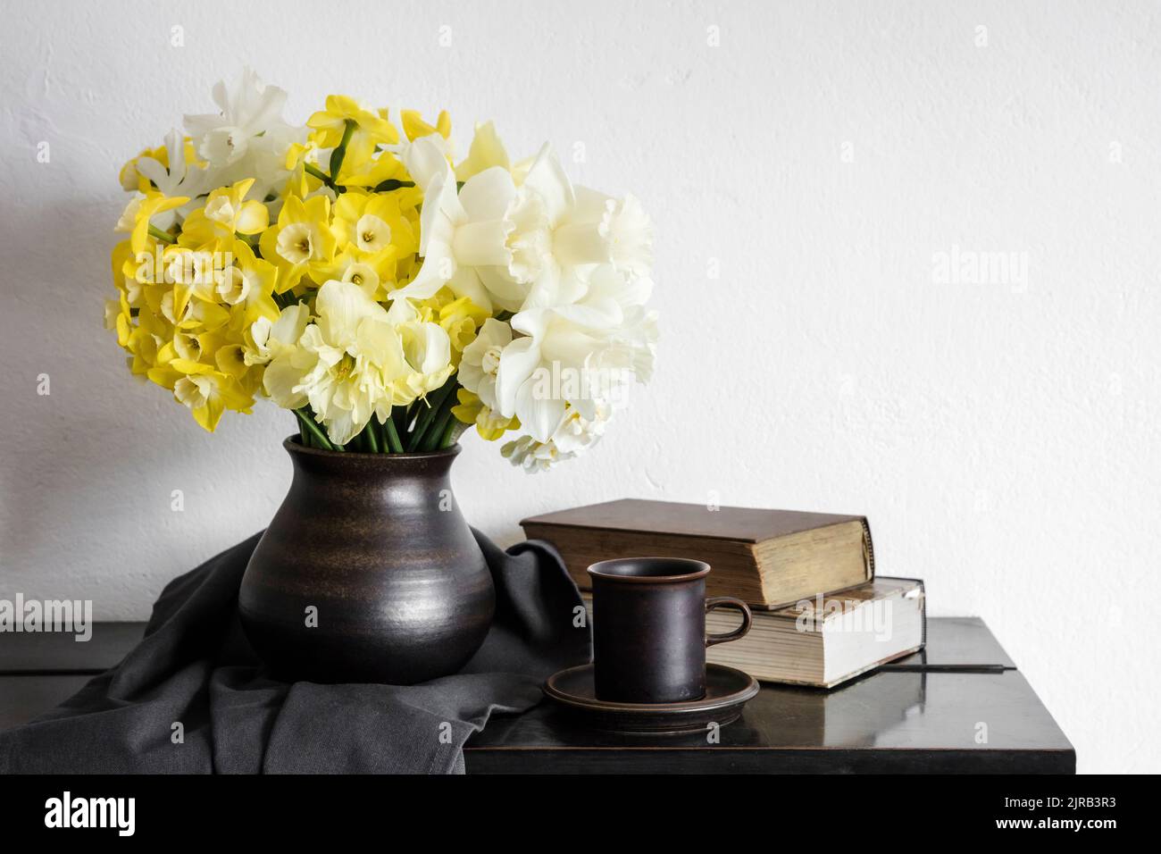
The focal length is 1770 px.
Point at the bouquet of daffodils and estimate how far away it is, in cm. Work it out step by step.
Location: (380, 279)
Edges: (120, 228), (654, 335)
Apparent size = √((654 − 120)² + (335 − 228)²) = 545 px
Actual size ≈ 34.9 cm
Distance = focal length × actual size / apparent size = 1770 × 34.9 / 545 = 113.3 cm
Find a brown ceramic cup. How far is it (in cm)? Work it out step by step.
Location: (654, 629)
Edges: (643, 702), (663, 557)
Apparent size = √((663 − 643)² + (702 − 557)²) = 146 px
Actual size ≈ 9.3 cm
Distance = focal length × actual size / apparent size = 1770 × 9.3 / 146 = 112.7 cm
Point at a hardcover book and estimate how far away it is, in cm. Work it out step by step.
Location: (722, 544)
Edges: (521, 523), (872, 561)
Apparent size = √((872 − 521)² + (561 − 523)²) = 353 px
Actual size ≈ 25.9 cm
Distance = focal length × actual size / apparent size = 1770 × 25.9 / 353 = 129.9 cm
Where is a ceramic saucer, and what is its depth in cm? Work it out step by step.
Location: (653, 714)
Edges: (546, 695), (746, 702)
Apparent size = √((746 − 546)² + (702 − 695)²) = 200 px
Actual size ≈ 12.7 cm
Distance = focal length × actual size / apparent size = 1770 × 12.7 / 200 = 112.4 cm
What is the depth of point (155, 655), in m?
1.22
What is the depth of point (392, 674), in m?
1.18
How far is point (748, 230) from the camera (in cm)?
147.2
